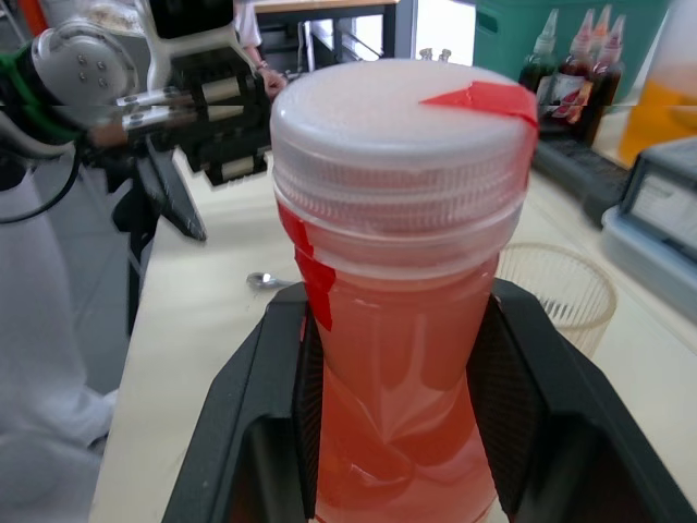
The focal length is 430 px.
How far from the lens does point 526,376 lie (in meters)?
0.061

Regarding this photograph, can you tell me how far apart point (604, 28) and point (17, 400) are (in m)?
1.051

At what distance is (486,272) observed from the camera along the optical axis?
0.210 ft

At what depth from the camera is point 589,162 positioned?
1.393 feet

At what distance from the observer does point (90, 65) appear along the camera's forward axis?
0.261m

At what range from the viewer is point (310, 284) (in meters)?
0.067

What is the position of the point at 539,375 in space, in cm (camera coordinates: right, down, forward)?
(2.7, 1.7, 6.0)

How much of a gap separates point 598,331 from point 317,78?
0.180m

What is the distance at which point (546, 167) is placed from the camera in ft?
1.562

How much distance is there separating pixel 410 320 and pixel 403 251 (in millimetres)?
13

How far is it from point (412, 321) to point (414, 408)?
23 mm

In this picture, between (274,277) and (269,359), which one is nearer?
(269,359)

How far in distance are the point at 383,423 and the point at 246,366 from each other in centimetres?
3.1

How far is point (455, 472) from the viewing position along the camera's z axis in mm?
91

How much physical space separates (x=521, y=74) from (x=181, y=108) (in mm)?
469

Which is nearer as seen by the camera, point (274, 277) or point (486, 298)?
point (486, 298)

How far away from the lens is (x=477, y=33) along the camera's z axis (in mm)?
631

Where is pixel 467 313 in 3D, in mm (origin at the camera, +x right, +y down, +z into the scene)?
(19, 9, 67)

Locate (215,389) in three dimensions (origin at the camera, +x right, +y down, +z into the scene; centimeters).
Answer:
(-2.0, 1.9, 6.2)

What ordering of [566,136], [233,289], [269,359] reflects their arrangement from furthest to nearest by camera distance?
[566,136] → [233,289] → [269,359]

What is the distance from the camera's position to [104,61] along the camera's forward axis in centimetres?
26.0

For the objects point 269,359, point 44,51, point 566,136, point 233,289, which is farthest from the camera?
point 566,136
